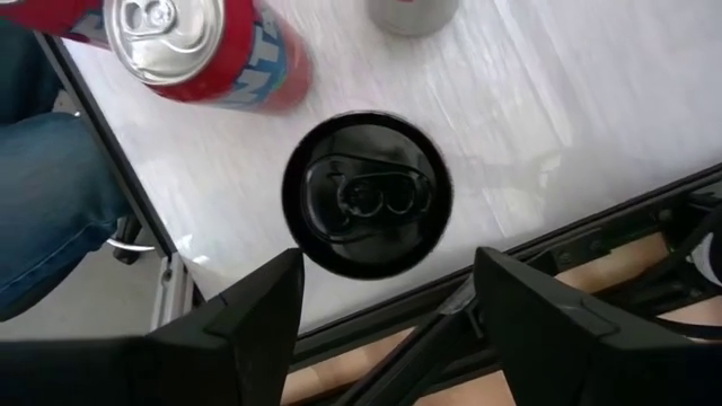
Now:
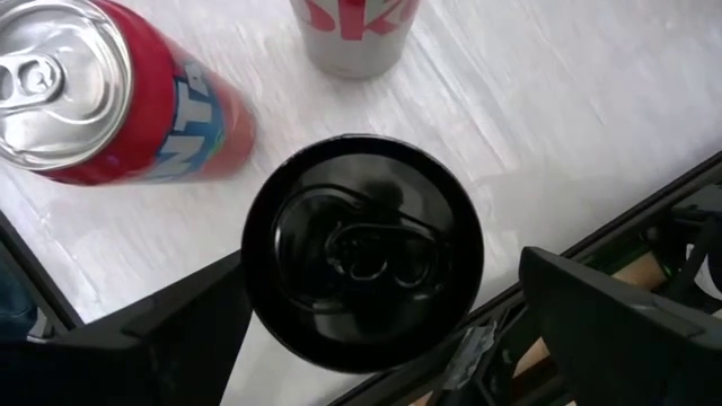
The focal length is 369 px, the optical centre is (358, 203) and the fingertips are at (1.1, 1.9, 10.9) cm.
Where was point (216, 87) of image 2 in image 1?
[283, 32]
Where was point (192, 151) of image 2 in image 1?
[259, 84]
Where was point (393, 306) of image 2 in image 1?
[390, 231]
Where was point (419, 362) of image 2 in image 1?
[431, 292]
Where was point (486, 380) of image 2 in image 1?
[475, 313]
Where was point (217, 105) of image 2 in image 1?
[283, 48]
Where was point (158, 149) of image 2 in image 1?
[235, 78]
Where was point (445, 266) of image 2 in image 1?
[426, 196]
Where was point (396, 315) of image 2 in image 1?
[393, 238]
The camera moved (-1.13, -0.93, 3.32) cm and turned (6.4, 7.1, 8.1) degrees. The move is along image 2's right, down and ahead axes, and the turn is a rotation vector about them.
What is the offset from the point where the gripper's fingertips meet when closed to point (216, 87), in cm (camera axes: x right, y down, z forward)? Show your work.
In image 1: (283, 32)
Lens distortion: small
With the camera's turn undone = (283, 32) rotated by (-6.4, -7.1, -8.1) degrees = (218, 90)
Parallax in y = 90 − 87 = 3 px, too small to triangulate
Depth ≈ 16.6 cm
Right of the camera = (x − centre x) × depth / focal length = (216 − 358) × 16.6 / 369 = -6.4 cm
Down from the camera = (y − centre y) × depth / focal length = (87 − 203) × 16.6 / 369 = -5.2 cm
From the fingertips = (right, down, depth) − fingertips = (-6.4, -5.2, 16.6) − (1.1, 1.9, 10.9) = (-7.5, -7.1, 5.7) cm
If I closed now, would that point be between the fingertips? no
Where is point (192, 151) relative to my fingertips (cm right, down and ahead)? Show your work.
In image 1: (259, 84)
Lens distortion: small
With the camera's turn undone = (259, 84) rotated by (-6.4, -7.1, -8.1) degrees = (198, 142)
Parallax in y = 142 − 151 = -9 px, too small to triangulate
Depth ≈ 15.2 cm
Right of the camera = (x − centre x) × depth / focal length = (192 − 358) × 15.2 / 369 = -6.8 cm
Down from the camera = (y − centre y) × depth / focal length = (151 − 203) × 15.2 / 369 = -2.1 cm
From the fingertips = (right, down, depth) − fingertips = (-6.8, -2.1, 15.2) − (1.1, 1.9, 10.9) = (-7.9, -4.0, 4.3) cm
If I closed now, would that point be between the fingertips? no
